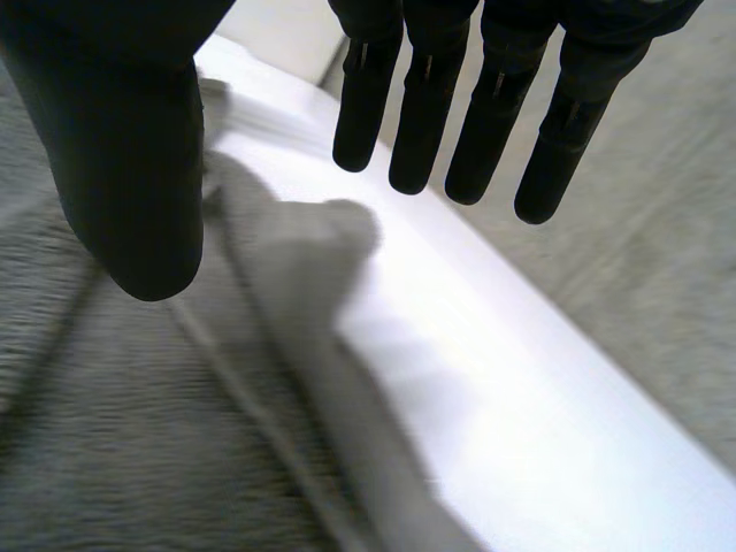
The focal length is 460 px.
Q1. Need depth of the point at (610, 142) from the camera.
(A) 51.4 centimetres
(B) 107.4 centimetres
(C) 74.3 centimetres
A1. (A) 51.4 centimetres

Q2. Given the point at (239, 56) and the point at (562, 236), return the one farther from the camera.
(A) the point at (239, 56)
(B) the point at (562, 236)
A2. (A) the point at (239, 56)

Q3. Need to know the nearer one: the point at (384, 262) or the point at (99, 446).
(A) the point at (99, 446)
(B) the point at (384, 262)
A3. (A) the point at (99, 446)

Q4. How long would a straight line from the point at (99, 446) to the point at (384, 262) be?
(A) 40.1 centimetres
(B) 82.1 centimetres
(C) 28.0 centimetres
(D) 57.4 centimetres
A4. (C) 28.0 centimetres

